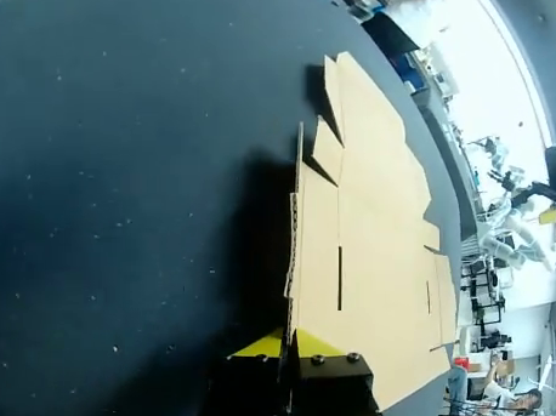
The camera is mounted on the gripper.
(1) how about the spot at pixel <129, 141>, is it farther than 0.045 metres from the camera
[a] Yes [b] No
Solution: a
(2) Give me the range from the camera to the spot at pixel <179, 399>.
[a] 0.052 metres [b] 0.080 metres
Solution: b
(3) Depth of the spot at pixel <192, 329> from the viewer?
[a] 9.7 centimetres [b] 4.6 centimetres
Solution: a
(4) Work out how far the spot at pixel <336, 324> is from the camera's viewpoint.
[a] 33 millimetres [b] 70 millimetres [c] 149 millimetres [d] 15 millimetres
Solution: c
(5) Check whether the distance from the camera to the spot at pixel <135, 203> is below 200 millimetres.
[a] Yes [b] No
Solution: a
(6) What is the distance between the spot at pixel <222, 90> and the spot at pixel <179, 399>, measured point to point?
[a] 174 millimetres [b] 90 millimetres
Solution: a
